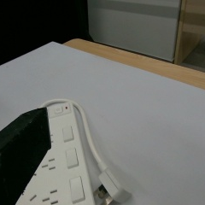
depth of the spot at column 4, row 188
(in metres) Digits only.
0.063
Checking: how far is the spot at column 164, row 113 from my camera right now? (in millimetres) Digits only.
320
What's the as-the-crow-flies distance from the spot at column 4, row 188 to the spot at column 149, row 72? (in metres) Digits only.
0.405
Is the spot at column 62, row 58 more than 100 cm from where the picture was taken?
no
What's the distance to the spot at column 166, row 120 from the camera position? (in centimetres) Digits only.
30.9
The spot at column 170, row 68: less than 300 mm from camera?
no
